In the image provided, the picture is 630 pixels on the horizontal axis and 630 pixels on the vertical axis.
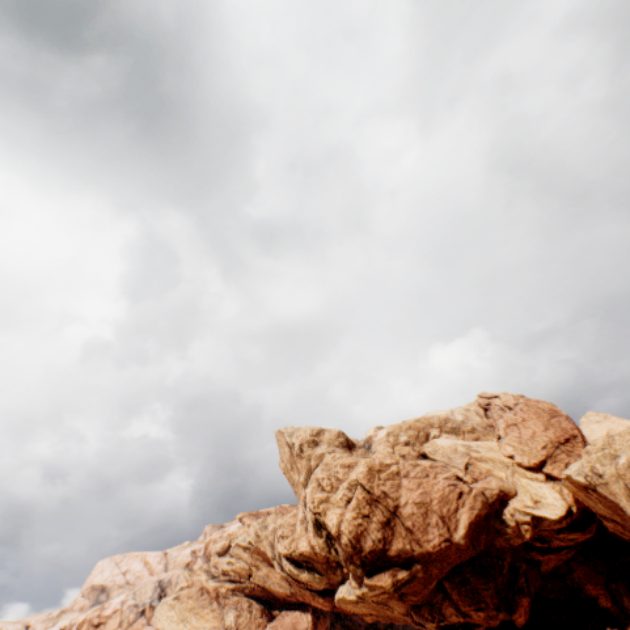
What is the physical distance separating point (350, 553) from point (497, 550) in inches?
790

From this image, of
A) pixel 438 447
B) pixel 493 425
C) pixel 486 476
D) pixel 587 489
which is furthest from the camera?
pixel 493 425

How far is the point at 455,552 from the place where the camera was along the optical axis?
161 feet

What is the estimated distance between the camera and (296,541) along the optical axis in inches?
2752

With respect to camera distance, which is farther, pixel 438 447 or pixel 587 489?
pixel 438 447

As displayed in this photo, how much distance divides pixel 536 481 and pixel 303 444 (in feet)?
106

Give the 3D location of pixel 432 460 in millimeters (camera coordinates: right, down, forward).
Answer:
(16462, 21278, 59112)

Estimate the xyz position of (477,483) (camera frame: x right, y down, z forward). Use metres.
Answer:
(20.80, 22.51, 54.25)

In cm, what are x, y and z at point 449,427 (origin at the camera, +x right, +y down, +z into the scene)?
(2175, 1925, 6886)

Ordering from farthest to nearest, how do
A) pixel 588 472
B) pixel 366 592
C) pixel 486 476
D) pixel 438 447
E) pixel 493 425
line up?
1. pixel 493 425
2. pixel 438 447
3. pixel 486 476
4. pixel 366 592
5. pixel 588 472

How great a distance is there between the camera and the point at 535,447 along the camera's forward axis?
5928 cm

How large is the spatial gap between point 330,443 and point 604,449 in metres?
34.7

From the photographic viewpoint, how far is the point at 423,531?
49.2m

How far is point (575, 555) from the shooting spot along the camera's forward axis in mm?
62470

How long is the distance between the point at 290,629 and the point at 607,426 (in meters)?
66.0

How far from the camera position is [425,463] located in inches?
2193

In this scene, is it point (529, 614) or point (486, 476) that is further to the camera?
point (529, 614)

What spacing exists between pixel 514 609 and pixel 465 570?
735 centimetres

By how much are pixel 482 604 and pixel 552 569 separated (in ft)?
51.7

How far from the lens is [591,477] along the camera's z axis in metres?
45.4

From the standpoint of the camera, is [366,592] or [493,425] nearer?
[366,592]

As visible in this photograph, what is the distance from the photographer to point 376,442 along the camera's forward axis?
2668 inches

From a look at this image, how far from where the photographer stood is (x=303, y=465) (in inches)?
2481
